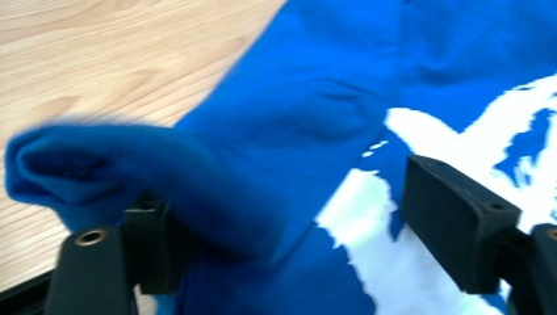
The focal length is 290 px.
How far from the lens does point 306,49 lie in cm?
13.6

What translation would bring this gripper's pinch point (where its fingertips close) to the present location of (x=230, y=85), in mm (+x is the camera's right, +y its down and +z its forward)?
(-29, -36, 1)

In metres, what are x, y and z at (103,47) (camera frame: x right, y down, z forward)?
(-0.089, -0.056, 0.143)

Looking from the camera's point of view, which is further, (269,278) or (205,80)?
(205,80)

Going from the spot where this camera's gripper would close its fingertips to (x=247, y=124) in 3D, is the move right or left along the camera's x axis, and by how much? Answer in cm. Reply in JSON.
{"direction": "left", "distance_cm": 2.1}

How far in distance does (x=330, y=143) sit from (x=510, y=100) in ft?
0.271

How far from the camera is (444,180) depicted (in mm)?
72

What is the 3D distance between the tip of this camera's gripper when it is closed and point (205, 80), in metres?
0.066

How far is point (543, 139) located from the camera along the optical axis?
120mm

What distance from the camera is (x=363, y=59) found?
0.128 metres

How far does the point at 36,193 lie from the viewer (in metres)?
0.087

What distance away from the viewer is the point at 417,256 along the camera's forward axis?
8.4 centimetres

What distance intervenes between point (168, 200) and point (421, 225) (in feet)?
0.232

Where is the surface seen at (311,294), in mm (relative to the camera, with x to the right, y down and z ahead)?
(9, 38, 80)

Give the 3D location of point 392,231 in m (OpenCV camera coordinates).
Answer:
(0.035, 0.023, 0.088)

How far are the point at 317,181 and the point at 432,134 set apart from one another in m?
0.048

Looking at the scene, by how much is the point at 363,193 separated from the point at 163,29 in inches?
5.17

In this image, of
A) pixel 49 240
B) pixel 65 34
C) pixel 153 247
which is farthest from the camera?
pixel 65 34

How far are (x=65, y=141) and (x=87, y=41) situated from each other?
0.088 meters

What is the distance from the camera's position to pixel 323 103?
0.106 meters

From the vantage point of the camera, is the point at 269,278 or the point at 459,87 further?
the point at 459,87

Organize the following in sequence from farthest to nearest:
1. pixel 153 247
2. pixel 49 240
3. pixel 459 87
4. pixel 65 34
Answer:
pixel 65 34
pixel 459 87
pixel 49 240
pixel 153 247

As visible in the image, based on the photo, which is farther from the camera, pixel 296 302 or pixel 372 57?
pixel 372 57

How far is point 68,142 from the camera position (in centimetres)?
8.4

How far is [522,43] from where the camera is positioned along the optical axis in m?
0.137

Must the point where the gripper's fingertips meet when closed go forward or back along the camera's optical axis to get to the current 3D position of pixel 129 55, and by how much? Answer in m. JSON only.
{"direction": "forward", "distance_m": 0.027}

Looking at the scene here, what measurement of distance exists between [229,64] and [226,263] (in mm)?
95
